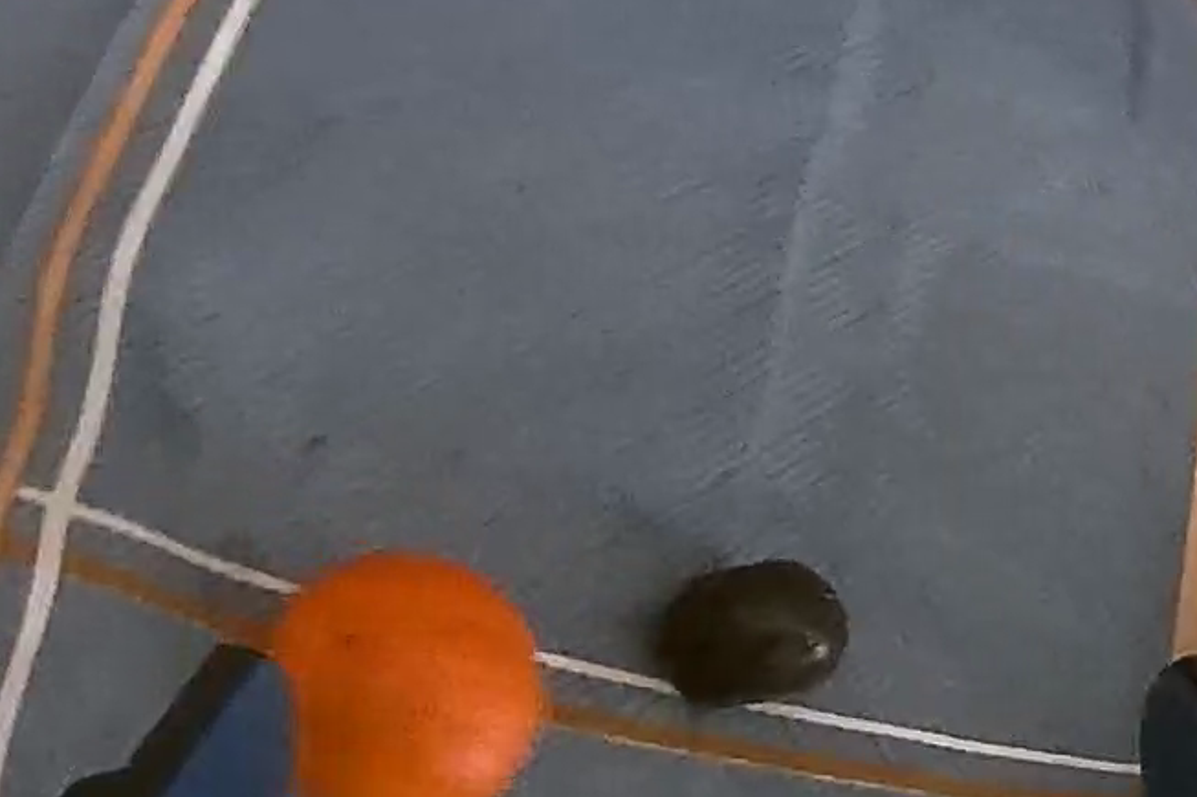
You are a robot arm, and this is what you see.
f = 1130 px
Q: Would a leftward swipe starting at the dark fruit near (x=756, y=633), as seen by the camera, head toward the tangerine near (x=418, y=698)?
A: yes
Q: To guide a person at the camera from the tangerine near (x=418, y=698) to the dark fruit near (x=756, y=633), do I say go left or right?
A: right
